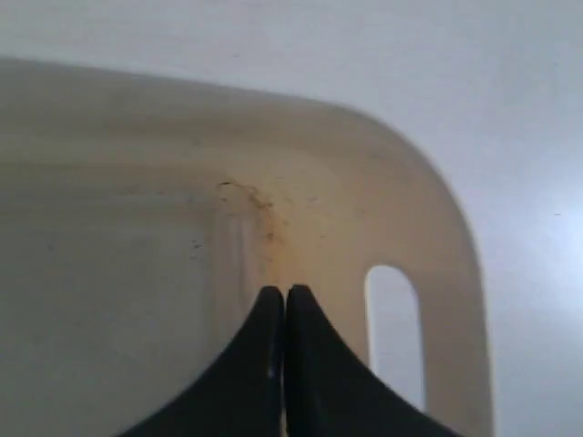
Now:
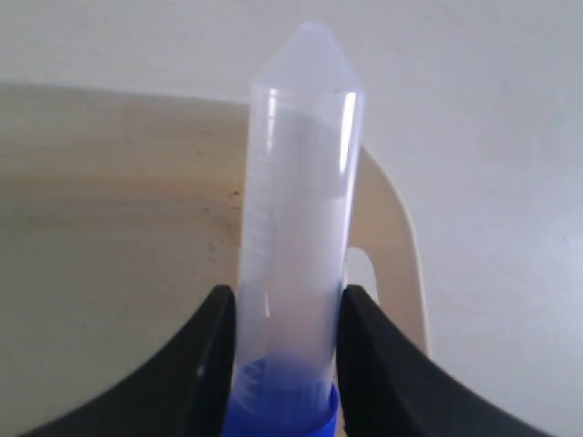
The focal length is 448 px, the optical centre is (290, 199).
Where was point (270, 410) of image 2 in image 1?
moved
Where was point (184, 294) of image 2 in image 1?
[145, 283]
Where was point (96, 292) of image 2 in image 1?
[32, 285]
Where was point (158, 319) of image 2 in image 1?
[113, 314]
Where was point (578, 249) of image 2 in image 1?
[561, 221]
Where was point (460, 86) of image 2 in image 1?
[454, 41]
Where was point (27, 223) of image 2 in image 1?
out of view
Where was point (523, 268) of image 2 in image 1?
[509, 241]
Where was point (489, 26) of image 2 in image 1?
out of view
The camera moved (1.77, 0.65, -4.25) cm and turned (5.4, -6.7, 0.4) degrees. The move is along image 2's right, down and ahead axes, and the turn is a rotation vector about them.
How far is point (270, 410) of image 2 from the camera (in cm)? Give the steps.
In image 1: it moved, so can't triangulate
Depth by eye: about 10.6 cm
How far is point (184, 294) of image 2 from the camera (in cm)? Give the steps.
In image 1: (145, 283)
Lens distortion: small
With the camera's turn undone = (145, 283) rotated by (-5.4, 6.7, -0.4) degrees = (199, 325)
Disparity in y = 325 - 294 = 31 px
Pixels from centre = 325 - 199 = 126 px
Depth = (focal length * move down - pixels from centre * move ahead) / disparity = (448 * 0.65 - 126 * (-4.25)) / 31 = (291.2 - (-535.5)) / 31 = 826.7 / 31 = 26.7 cm
